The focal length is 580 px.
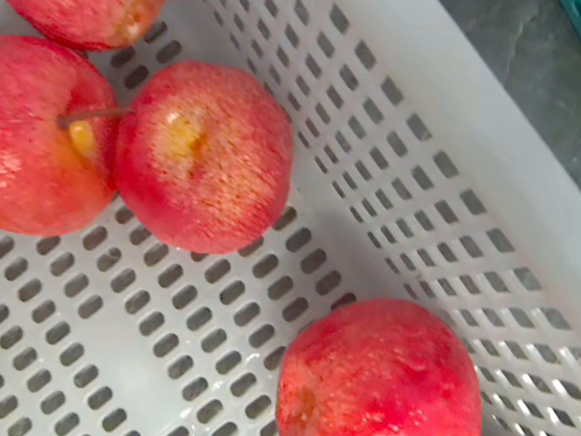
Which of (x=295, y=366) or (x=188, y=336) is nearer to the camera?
(x=295, y=366)

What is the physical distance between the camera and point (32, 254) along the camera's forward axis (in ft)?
0.737

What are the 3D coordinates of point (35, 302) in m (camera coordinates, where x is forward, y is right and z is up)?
(0.224, -0.099, -0.030)

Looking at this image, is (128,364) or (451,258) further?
(128,364)

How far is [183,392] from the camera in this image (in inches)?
8.92

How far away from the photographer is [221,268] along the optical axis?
22.9 cm

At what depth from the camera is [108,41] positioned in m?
0.192

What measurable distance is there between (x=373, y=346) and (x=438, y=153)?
0.193ft

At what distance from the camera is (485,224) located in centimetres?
14.3

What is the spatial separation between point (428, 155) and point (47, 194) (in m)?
0.112

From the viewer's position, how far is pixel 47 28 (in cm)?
18.5

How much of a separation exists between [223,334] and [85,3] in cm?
12.3

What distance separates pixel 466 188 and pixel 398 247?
5.4 cm

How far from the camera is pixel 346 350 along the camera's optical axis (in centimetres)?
17.4

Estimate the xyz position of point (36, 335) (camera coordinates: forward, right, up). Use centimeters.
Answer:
(22.4, -9.9, -4.2)

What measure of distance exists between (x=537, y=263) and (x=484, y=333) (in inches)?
1.98

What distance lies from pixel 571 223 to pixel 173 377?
6.13 inches

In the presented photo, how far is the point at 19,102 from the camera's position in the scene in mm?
167

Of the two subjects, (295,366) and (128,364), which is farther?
(128,364)

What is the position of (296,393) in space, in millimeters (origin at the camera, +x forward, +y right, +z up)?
(183, 1, -50)

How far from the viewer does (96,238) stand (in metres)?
0.230
